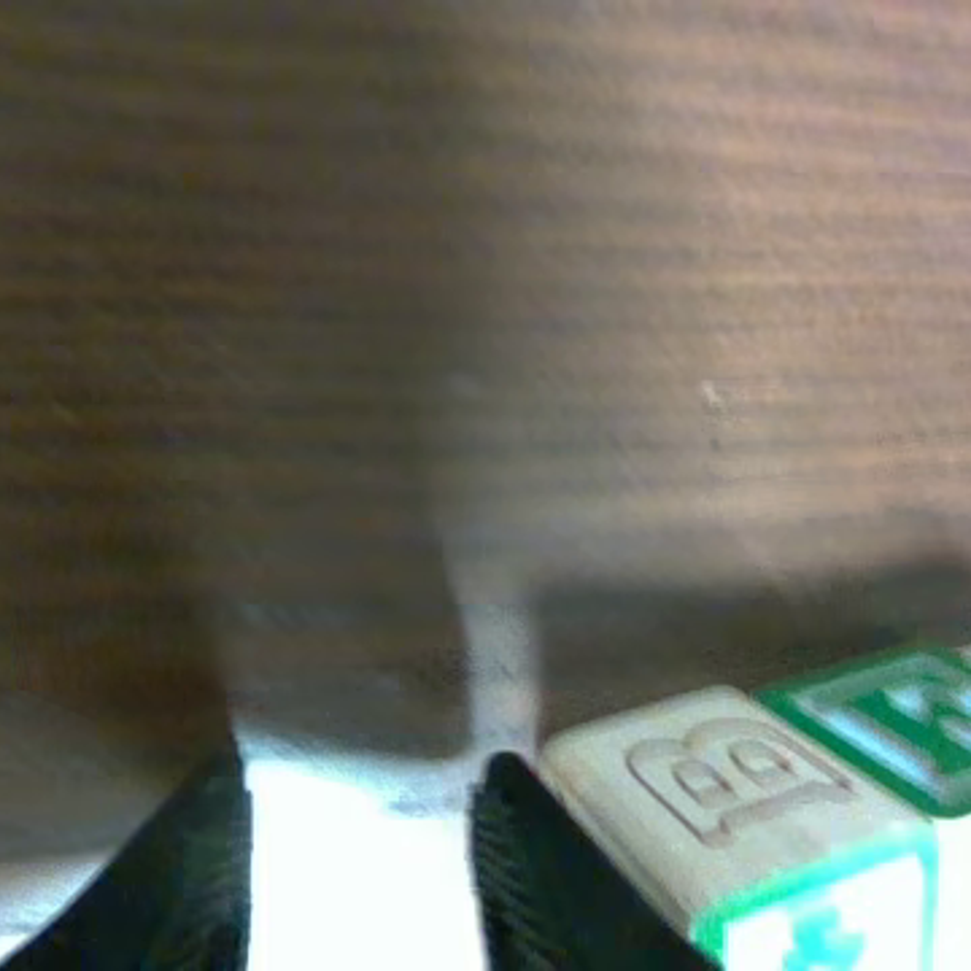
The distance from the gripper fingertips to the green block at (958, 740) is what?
6.6 cm

